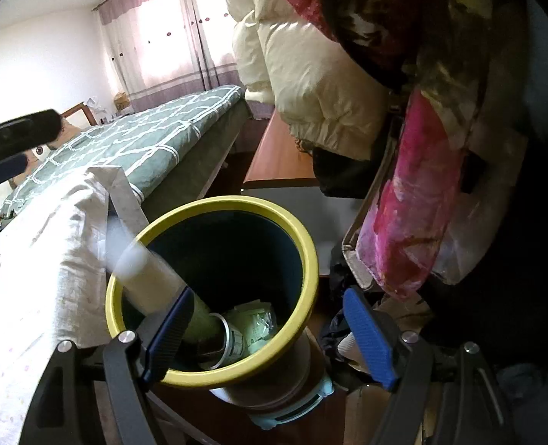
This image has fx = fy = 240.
Input: What's the extra depth of the wrapper @ (258, 319) beyond the point at (403, 305)? (in cm)
Output: 10.2
Input: depth from camera for the point at (224, 66)
(in cm)
Output: 234.5
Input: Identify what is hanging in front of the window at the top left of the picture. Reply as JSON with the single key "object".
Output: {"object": "curtains"}
Input: How far does the camera sit from the can @ (231, 341)? (in cm)
Output: 30.3
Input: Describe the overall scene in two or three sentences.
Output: A gripper is held over an open round bin with a yellow rim in a bedroom, with some trash inside the bin and a blurred pale object near its left edge. Behind it on the left is a bed with a green and white patterned cover beneath a curtained window. Bags and a cream puffy item hang on the right.
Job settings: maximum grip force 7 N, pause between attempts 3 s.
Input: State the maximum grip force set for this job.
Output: 7 N
